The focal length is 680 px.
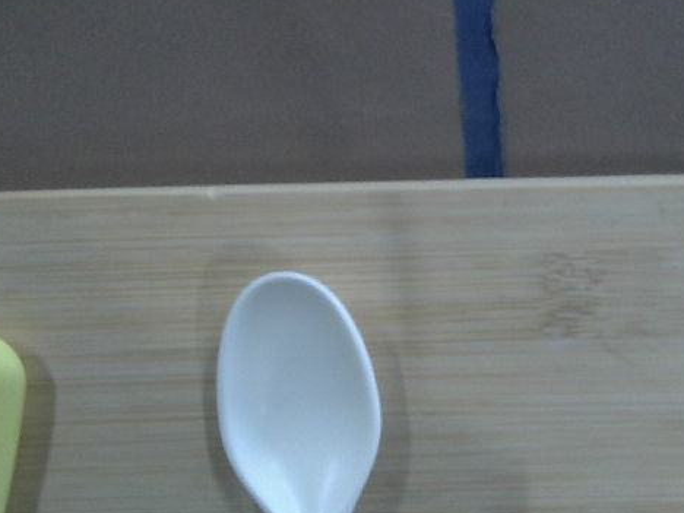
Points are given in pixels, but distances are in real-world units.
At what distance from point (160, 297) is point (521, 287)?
78 millimetres

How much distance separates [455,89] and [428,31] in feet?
0.046

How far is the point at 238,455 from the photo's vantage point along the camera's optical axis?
0.138 m

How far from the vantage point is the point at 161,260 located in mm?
145

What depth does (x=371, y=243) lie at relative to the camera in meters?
0.147

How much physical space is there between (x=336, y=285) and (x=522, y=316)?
0.135ft

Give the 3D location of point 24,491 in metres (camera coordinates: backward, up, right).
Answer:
(-0.146, -0.052, -0.070)

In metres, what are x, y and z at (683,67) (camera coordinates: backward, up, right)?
(-0.157, 0.043, 0.077)

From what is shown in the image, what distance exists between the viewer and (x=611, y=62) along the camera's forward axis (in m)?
0.157

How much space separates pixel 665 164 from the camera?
0.158 meters

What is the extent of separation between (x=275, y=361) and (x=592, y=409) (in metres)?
0.071

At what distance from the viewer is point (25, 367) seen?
14.5 cm

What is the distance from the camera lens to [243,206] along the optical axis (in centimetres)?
14.5

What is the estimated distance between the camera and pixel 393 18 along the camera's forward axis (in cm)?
15.4

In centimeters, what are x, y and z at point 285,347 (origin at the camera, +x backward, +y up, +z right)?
(-13.9, -1.9, -1.2)

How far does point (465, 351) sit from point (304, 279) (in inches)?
1.55

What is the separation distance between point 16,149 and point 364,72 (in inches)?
3.15

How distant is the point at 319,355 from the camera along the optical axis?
139 mm
